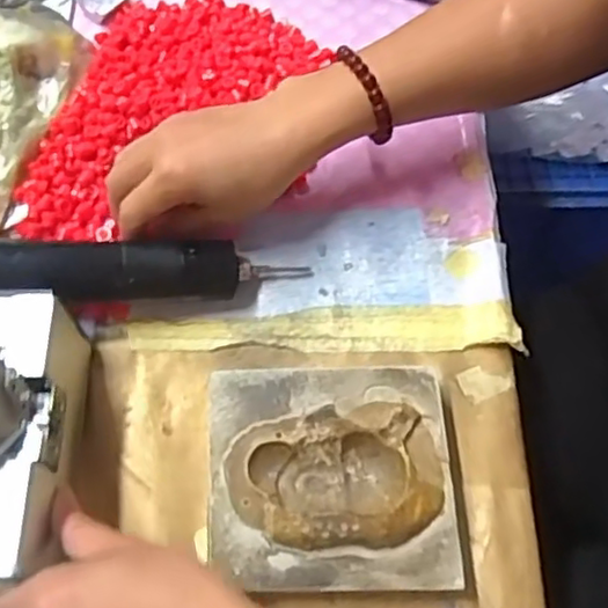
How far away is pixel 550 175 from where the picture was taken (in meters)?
0.90

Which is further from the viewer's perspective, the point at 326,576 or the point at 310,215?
the point at 310,215

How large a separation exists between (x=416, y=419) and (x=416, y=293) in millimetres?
81

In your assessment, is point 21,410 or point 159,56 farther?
point 159,56

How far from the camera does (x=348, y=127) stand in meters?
0.39

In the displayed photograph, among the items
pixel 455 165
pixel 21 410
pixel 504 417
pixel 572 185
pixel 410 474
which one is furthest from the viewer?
pixel 572 185

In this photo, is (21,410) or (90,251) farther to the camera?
(90,251)

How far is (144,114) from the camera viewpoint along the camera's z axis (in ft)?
1.51

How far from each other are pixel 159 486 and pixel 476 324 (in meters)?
0.19

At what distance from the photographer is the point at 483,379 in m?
0.41

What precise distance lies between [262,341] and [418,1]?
0.27m

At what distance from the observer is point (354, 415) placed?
0.38m

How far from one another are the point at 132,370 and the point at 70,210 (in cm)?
10.9

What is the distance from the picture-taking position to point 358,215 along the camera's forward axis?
0.44 metres

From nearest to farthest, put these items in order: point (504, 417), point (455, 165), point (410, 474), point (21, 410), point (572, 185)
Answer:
point (21, 410) → point (410, 474) → point (504, 417) → point (455, 165) → point (572, 185)

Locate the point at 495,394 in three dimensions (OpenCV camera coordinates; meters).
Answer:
(0.099, 0.046, 0.408)

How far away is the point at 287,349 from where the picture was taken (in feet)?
1.36

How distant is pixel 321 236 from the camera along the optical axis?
438mm

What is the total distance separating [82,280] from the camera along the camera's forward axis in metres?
0.39

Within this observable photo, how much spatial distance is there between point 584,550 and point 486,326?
18.2 centimetres

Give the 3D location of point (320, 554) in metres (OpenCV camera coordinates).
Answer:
(0.006, 0.114, 0.353)

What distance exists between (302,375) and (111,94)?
0.748 feet

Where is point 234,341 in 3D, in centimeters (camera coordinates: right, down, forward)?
(-4.0, 2.0, 41.6)
